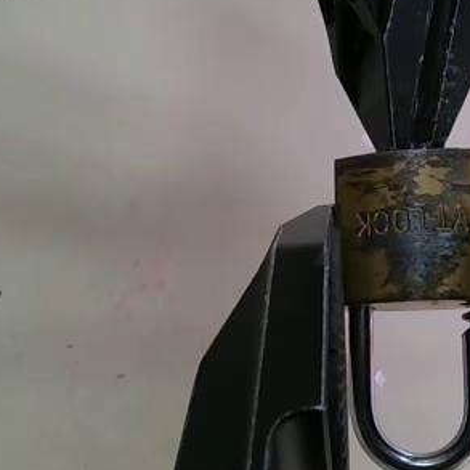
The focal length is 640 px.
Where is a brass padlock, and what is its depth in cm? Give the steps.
Position in the image: (414, 246)
Endpoints: (411, 152), (416, 301)
Size in the image = √((416 - 411)² + (301 - 152)²) = 149 px
True size ≈ 2.1 cm
Distance from the camera = focal length × true size / size in the image = 640 × 2.1 / 149 = 9.0 cm
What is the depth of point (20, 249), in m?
0.136
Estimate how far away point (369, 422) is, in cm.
9.3
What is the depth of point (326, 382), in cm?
6.3
